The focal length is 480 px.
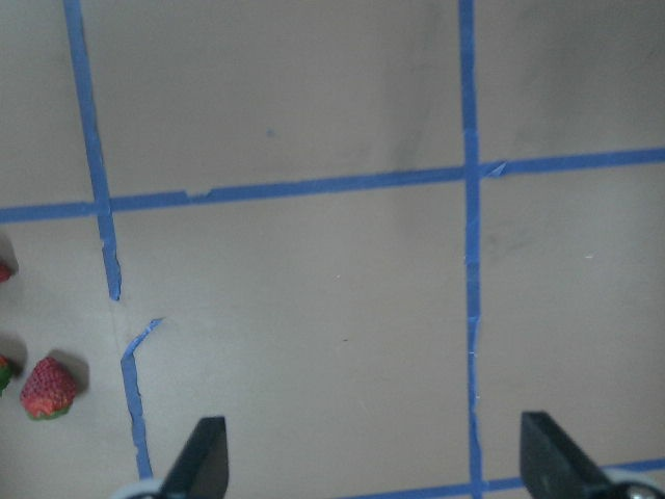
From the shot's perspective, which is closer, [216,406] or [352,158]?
[352,158]

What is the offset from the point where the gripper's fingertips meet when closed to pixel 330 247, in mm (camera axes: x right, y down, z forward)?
(-14, -60, 166)

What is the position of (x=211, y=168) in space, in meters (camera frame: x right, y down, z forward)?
(-0.079, -0.053, 0.312)

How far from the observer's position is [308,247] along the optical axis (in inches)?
12.82

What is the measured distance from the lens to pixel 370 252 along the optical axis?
12.95 inches

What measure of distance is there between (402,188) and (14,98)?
25.1cm

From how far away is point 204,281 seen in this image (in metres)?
0.325

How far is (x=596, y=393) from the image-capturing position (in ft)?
1.182

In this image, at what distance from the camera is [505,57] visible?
31.1 cm

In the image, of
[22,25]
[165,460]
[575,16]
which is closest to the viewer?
[22,25]

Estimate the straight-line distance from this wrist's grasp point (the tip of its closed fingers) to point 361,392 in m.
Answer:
0.192

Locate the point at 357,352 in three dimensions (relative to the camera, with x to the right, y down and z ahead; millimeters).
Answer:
(17, 72, 342)

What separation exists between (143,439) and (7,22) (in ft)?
0.931

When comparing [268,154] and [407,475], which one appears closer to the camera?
[268,154]

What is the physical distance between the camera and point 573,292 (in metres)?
0.344

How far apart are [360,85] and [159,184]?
0.144 metres

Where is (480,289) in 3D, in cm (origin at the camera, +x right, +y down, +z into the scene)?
(10.3, 2.7, 33.9)

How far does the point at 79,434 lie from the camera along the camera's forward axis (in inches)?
13.35

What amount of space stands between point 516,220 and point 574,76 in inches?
3.97

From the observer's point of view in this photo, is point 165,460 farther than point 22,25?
Yes

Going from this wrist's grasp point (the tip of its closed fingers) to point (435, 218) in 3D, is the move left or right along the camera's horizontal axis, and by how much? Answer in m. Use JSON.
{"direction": "right", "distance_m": 0.057}

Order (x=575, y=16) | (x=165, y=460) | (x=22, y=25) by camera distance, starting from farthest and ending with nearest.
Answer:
1. (x=165, y=460)
2. (x=575, y=16)
3. (x=22, y=25)

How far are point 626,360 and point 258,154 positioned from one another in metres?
0.305

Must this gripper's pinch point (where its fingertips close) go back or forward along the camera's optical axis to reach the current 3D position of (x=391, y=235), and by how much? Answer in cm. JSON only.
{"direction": "forward", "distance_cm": 16.7}

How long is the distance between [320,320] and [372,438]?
0.099m

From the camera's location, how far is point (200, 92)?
30.3 centimetres

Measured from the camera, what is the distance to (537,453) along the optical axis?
133 mm
